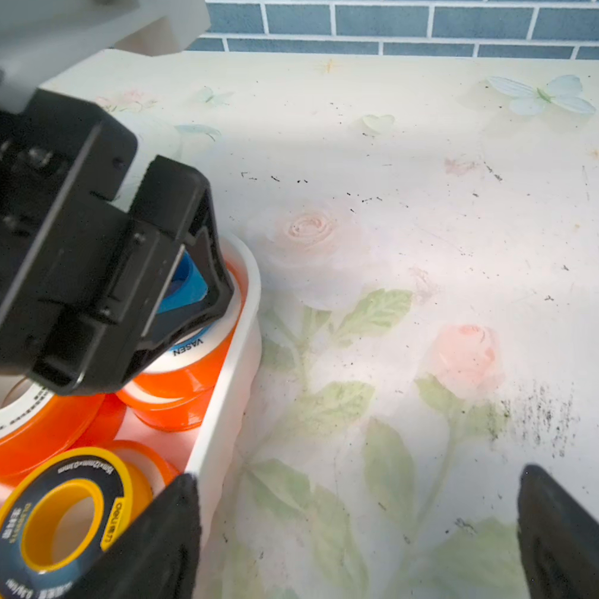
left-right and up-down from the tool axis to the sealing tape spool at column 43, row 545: left by 4.9 in and down by 3.3 in
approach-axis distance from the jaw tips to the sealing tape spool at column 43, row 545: 1.3 in
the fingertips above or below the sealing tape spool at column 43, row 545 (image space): above
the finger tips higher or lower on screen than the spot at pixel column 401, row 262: lower
